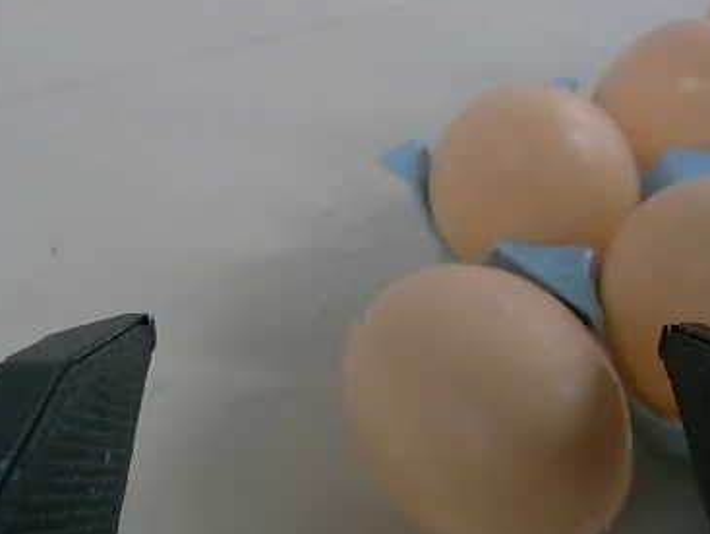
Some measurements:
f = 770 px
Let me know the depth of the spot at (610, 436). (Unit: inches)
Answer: 3.9 in
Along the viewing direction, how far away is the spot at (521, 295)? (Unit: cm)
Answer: 10.5 cm
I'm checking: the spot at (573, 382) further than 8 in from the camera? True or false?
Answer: false
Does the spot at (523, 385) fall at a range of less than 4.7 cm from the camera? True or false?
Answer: false
